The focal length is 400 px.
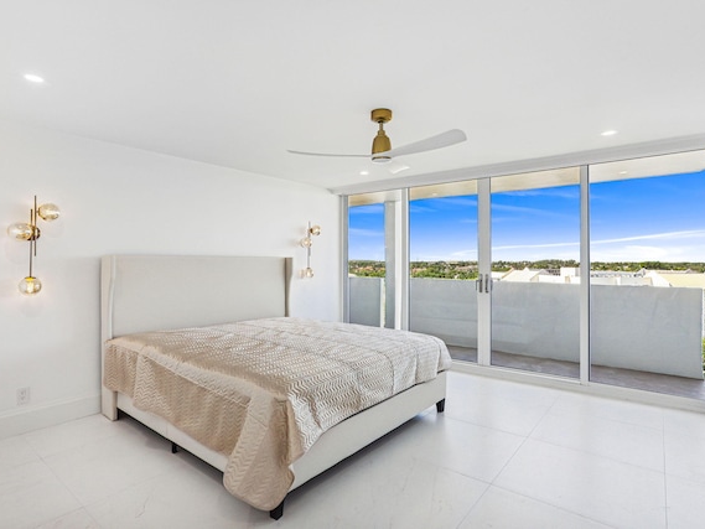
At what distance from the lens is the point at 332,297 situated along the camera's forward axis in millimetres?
6124

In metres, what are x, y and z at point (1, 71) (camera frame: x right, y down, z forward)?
(-2.00, -1.10, 2.26)

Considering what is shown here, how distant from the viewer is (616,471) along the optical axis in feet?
8.68

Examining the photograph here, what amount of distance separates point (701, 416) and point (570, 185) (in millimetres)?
2431

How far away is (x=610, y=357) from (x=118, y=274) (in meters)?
4.86

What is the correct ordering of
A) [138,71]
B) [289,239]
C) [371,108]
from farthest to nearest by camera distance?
[289,239], [371,108], [138,71]

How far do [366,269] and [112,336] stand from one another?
3.52 m

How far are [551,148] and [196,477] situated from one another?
4041 mm

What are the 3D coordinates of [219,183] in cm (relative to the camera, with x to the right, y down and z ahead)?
(-150, -91, 453)

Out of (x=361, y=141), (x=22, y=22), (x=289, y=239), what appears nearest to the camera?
(x=22, y=22)

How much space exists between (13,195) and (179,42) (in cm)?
212

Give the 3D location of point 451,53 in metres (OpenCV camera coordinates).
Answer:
(0.52, -1.11, 2.14)

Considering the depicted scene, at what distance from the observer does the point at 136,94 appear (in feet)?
8.56

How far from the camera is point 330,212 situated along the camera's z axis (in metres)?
6.10

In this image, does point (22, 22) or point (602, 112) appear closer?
point (22, 22)

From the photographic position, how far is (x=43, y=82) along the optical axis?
2404mm

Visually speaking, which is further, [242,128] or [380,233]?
[380,233]

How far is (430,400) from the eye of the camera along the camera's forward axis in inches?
136

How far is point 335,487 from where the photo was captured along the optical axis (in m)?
2.43

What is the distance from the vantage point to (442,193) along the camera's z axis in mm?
5287

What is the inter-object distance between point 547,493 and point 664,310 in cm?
265

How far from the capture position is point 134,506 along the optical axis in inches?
86.0

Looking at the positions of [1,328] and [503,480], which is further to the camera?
[1,328]
